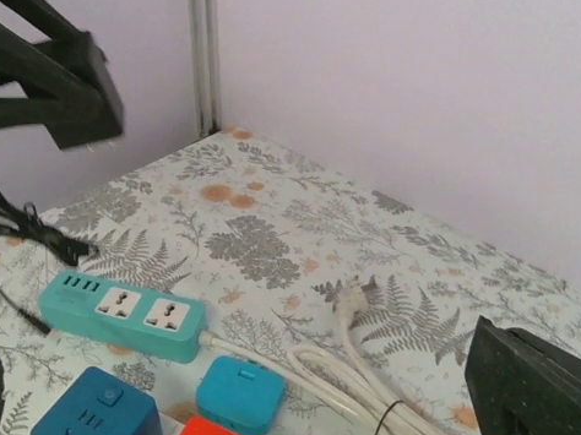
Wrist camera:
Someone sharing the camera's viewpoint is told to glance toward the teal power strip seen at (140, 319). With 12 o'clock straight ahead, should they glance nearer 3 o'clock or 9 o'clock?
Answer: 9 o'clock
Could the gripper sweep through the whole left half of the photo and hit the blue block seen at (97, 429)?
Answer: yes
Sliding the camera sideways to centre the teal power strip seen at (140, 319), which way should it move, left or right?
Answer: left
